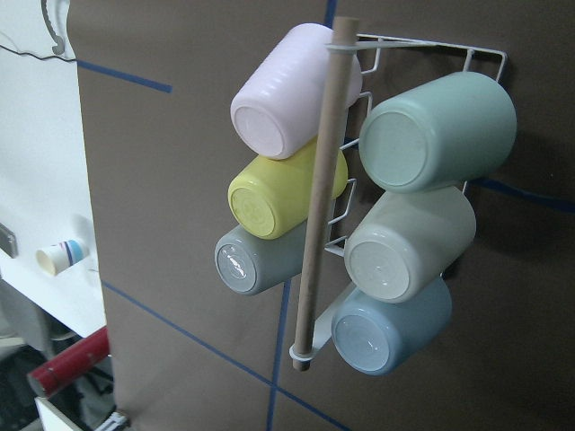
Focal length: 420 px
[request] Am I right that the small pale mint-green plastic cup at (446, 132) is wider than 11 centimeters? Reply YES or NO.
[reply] NO.
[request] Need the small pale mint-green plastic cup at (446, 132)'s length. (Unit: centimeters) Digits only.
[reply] 10.1
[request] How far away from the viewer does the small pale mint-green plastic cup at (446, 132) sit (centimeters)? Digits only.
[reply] 23.0
